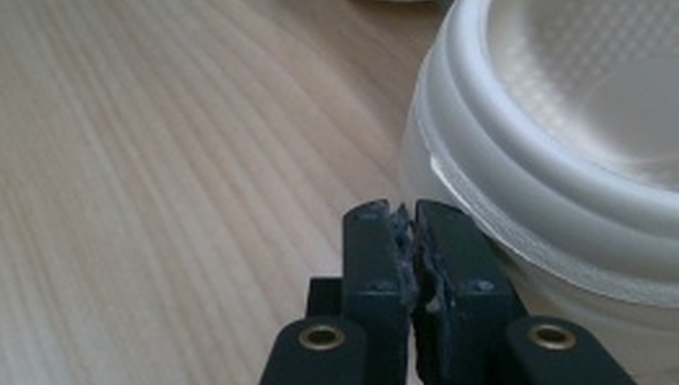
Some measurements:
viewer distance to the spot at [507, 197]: 9.0 centimeters.
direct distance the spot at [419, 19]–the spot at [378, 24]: 1.4 centimeters.
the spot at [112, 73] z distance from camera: 19.3 centimeters.
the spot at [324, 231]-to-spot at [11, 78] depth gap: 3.8 centimeters.
